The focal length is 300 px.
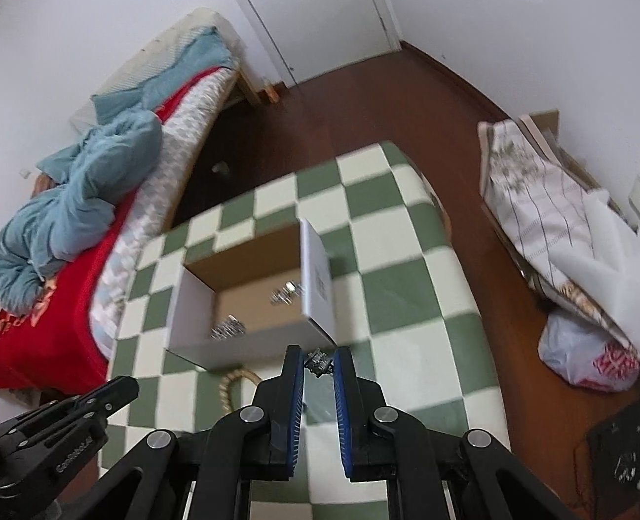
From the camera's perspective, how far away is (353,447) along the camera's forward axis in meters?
0.064

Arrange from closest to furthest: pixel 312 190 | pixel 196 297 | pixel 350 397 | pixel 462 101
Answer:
pixel 350 397, pixel 196 297, pixel 312 190, pixel 462 101

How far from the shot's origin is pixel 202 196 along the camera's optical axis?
154.6 centimetres

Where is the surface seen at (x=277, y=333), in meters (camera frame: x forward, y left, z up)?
(0.273, 0.039, -0.068)

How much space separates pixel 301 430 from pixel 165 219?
699 mm

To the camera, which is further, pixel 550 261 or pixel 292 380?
pixel 550 261

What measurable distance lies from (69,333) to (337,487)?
64.1 cm

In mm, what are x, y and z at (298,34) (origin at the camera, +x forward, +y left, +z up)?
(1756, 152, 1633)

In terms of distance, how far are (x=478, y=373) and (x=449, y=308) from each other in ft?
0.239

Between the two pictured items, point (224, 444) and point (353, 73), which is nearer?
point (224, 444)

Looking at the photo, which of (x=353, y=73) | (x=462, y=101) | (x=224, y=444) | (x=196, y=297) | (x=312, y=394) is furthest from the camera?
(x=353, y=73)

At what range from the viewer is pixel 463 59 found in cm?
108.7

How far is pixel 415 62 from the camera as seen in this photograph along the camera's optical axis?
65.74 inches

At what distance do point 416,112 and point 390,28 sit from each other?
1100 mm

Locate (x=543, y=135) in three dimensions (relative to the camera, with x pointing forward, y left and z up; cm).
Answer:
(56.1, -55.7, 32.2)

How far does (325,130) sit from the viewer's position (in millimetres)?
1471

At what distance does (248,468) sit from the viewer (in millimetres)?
59

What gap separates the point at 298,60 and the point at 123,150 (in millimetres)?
1813

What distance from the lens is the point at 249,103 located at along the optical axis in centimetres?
216.1

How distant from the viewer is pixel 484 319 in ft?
2.210

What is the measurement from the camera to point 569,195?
52.9cm

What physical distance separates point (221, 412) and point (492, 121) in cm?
140.5
